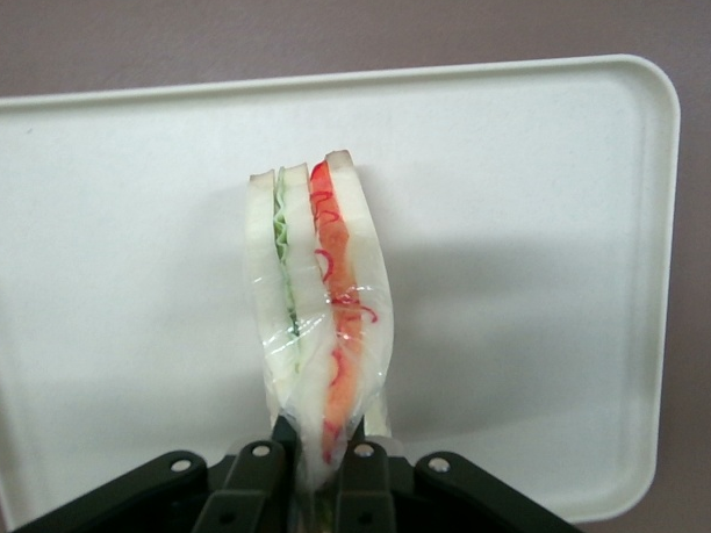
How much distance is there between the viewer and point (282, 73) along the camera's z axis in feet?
0.74

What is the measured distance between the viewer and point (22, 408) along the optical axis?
0.25 metres

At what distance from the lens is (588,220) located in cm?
24.8

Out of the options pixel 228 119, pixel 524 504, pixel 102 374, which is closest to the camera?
pixel 524 504

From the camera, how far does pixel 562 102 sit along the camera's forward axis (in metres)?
0.24

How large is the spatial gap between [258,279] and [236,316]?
10.5 cm

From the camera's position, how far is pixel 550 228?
0.25 metres

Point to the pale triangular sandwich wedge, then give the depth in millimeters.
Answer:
[316,311], 141 millimeters

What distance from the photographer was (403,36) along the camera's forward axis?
0.23 m

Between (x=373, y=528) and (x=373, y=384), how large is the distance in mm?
51

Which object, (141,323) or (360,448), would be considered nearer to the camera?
(360,448)

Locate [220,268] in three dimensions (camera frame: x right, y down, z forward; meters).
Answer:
(-0.072, 0.001, 0.242)

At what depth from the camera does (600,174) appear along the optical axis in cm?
24.4

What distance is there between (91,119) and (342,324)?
0.586 ft

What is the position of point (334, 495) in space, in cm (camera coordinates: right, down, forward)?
(-0.5, 5.8, 11.3)

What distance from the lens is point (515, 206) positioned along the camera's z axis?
24.4 centimetres

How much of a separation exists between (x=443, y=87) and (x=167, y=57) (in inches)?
5.43

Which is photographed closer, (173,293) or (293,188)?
(293,188)
